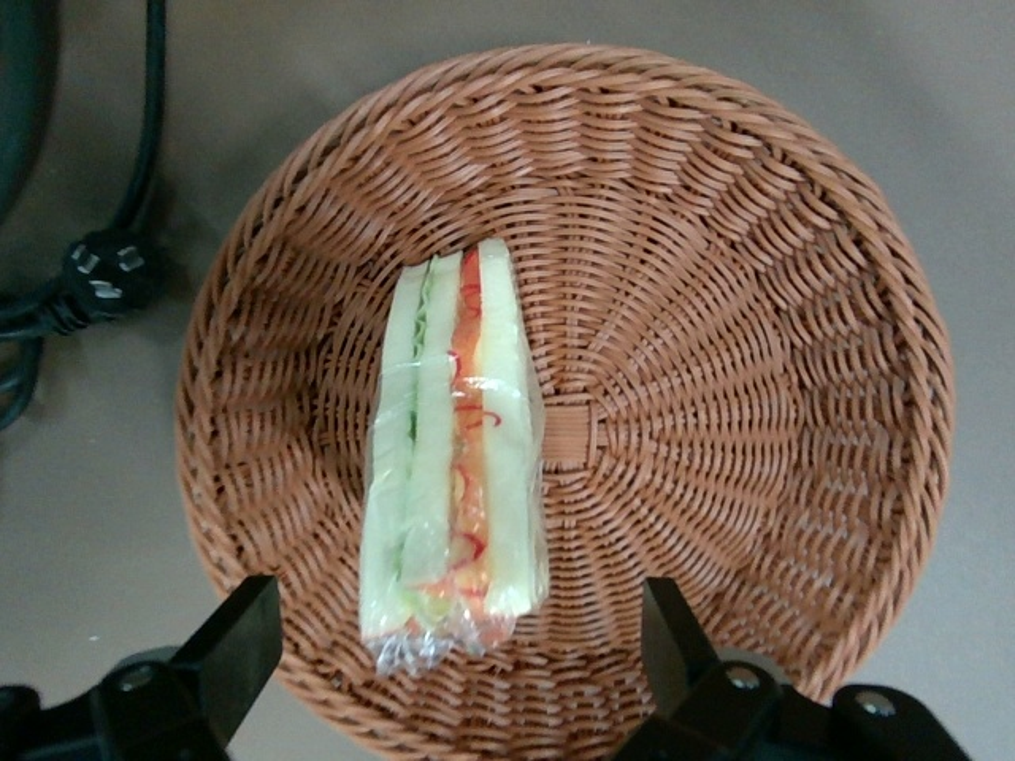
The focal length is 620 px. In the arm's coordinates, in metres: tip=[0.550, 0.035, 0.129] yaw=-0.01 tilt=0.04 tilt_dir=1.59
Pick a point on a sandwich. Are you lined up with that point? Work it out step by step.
Sandwich: at (452, 460)
Going straight down, the gripper lands at: (466, 584)
Error right in the image ≈ -0.005 m
Error up in the image ≈ 0.027 m
Image right, in the arm's axes = (cos(yaw), sin(yaw)) = (cos(-0.01), sin(-0.01)) = (1.000, -0.010)
Image up, in the arm's axes = (-sin(yaw), cos(yaw)) = (0.010, 1.000)
Move = error right × image right + error up × image up = -0.005 × (1.000, -0.010) + 0.027 × (0.010, 1.000) = (-0.005, 0.027) m
Goal = tip + move = (0.550, 0.035) + (-0.005, 0.027) = (0.545, 0.062) m
Distance to move = √((-0.005)² + 0.027²) = 0.027 m
Lined up (within 0.02 m)? 0.027 ≥ 0.02, so no
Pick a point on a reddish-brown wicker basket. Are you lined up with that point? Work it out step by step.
Reddish-brown wicker basket: at (744, 365)
Going straight down, the gripper lands at: (466, 584)
Error right in the image ≈ 0.114 m
Error up in the image ≈ 0.047 m
Image right, in the arm's axes = (cos(yaw), sin(yaw)) = (cos(-0.01), sin(-0.01)) = (1.000, -0.010)
Image up, in the arm's axes = (-sin(yaw), cos(yaw)) = (0.010, 1.000)
Move = error right × image right + error up × image up = 0.114 × (1.000, -0.010) + 0.047 × (0.010, 1.000) = (0.114, 0.046) m
Goal = tip + move = (0.550, 0.035) + (0.114, 0.046) = (0.664, 0.081) m
Distance to move = √(0.114² + 0.046²) = 0.123 m
Lined up (within 0.02 m)? 0.123 ≥ 0.02, so no
